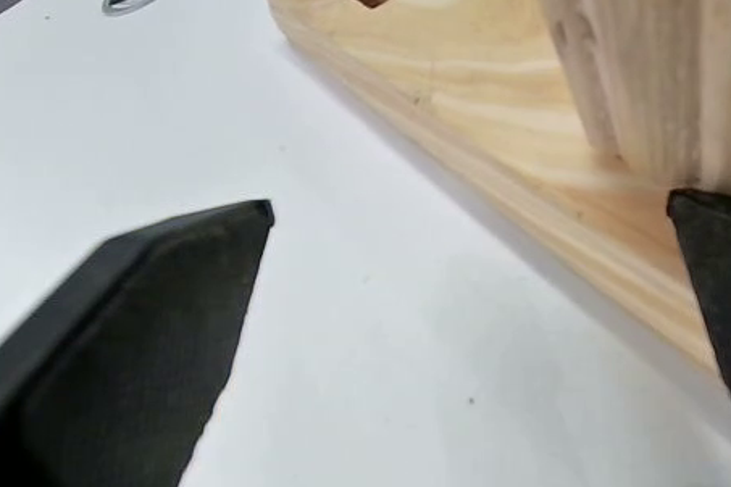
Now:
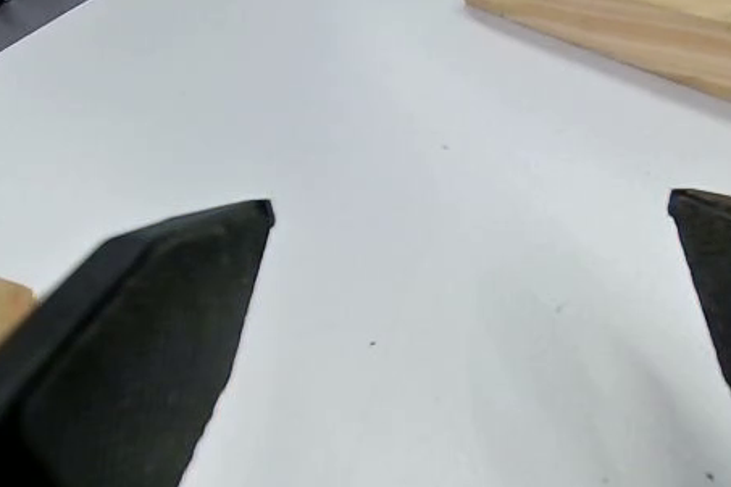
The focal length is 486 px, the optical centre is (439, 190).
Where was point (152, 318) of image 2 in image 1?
on the gripper
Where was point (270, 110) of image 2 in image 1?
[126, 128]
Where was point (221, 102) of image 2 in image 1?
[80, 126]
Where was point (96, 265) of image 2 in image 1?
on the gripper
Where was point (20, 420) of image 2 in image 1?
on the gripper
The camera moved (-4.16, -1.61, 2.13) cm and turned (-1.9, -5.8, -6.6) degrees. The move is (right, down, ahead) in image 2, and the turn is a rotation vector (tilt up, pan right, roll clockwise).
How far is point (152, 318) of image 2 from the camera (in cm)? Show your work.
Same point in image 1: it moves with the camera, so can't triangulate
Depth ~ 6.3 cm
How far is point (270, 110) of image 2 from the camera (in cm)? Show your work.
Same point in image 1: (126, 128)
Lens distortion: small
Corrected for the turn = (126, 128) rotated by (1.9, 5.8, 6.6) degrees = (199, 84)
Disparity in x = 199 - 270 = -71 px
Pixels from centre = 199 - 439 = -240 px
Depth = (focal length * move right - pixels from centre * move ahead) / disparity = (486 * (-4.16) - (-240) * 2.13) / (-71) = (-2021.76 - (-511.2)) / (-71) = -1510.56 / (-71) = 21.3 cm
